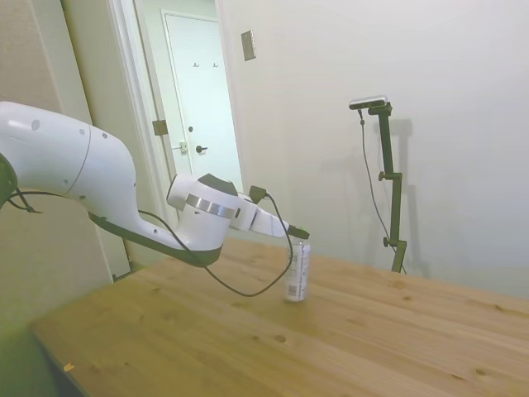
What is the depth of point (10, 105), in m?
0.408
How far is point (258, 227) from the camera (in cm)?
69.2
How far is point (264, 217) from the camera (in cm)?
69.2
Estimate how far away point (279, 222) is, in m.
0.700
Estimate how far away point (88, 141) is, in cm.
45.2
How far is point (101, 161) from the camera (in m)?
0.456
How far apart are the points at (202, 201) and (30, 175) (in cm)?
26.9
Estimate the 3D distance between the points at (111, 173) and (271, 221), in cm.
33.6
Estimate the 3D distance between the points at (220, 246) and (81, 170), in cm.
28.7
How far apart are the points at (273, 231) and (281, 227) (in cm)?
2.1
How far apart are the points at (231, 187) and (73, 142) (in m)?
0.282
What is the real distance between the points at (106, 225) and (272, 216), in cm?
32.3
